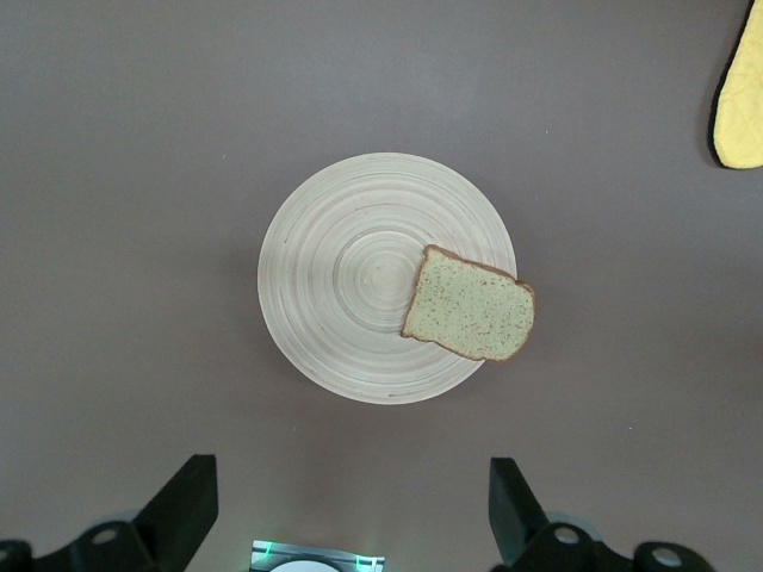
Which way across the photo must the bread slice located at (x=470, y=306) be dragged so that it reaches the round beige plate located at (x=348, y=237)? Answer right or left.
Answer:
left
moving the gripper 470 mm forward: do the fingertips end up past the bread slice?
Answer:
Yes
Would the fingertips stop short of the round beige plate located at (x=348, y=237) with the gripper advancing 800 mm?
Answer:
No
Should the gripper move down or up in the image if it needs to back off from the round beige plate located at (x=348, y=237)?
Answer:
down
